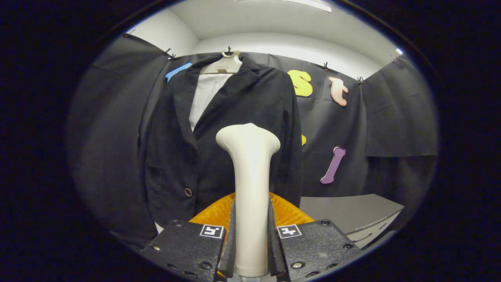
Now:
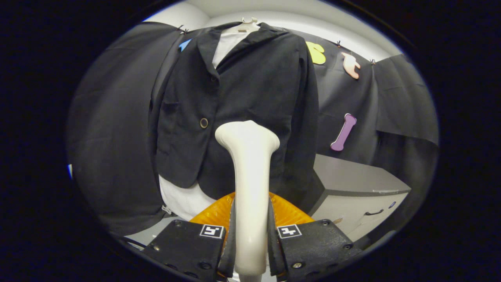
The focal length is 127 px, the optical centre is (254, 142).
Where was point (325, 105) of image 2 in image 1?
[313, 143]
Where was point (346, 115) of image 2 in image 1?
[335, 149]
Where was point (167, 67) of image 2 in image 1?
[153, 101]
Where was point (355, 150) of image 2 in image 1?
[345, 181]
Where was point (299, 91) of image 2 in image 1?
[284, 151]
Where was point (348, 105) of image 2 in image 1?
[337, 137]
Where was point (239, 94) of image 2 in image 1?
[218, 165]
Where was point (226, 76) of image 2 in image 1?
[203, 140]
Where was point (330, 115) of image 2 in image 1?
[318, 152]
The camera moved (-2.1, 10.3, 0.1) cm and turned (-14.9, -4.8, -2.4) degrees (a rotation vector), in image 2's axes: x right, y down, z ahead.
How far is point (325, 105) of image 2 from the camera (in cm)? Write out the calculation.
Match in image 1: (313, 143)
Lens distortion: too large to triangulate
Depth: about 67.7 cm
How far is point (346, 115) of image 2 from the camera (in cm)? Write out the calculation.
Match in image 1: (335, 149)
Lens distortion: too large to triangulate
Depth: about 68.2 cm
